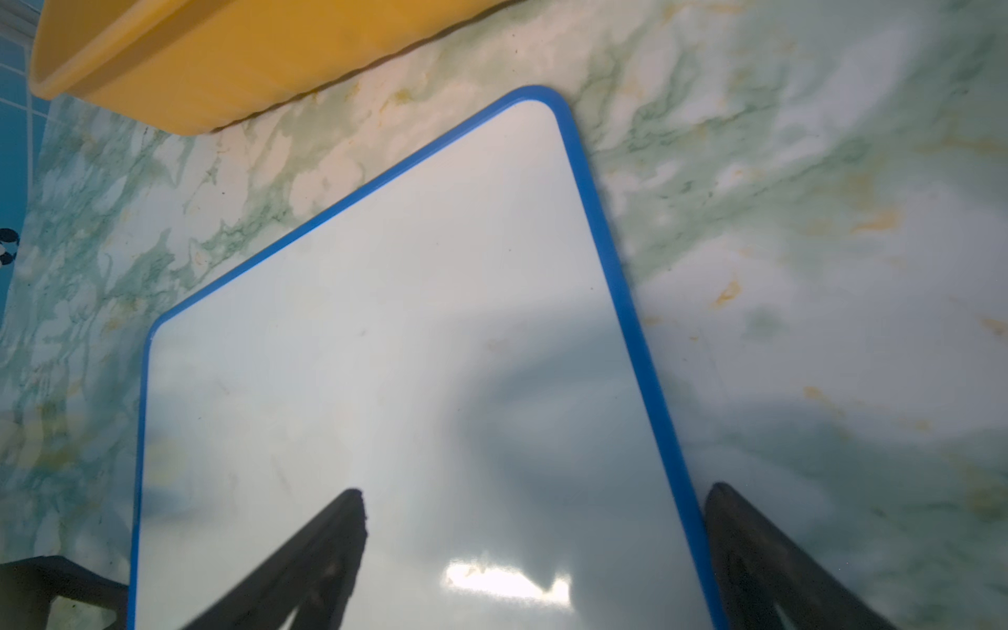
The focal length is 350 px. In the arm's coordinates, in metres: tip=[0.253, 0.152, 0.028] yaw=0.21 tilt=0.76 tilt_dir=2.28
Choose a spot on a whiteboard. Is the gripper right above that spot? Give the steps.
Whiteboard: pixel (415, 357)
Where the gripper would land: (551, 486)
Gap right in the picture: about -0.059 m
Gap up in the picture: about 0.040 m
Picture right, in the arm's axes = (cos(yaw), sin(yaw)) = (cos(0.21), sin(0.21)) = (0.978, 0.208)
Picture up, in the arm's axes = (-sin(yaw), cos(yaw)) = (-0.208, 0.978)
Move = gap right * picture right + gap up * picture up = -0.059 * (0.978, 0.208) + 0.040 * (-0.208, 0.978) = (-0.066, 0.027) m
Goal = tip + move = (0.253, 0.152) + (-0.066, 0.027) = (0.187, 0.179) m
Distance to move = sqrt((-0.066)^2 + 0.027^2) = 0.071 m
Lined up (within 0.02 m)? 0.071 >= 0.02, so no
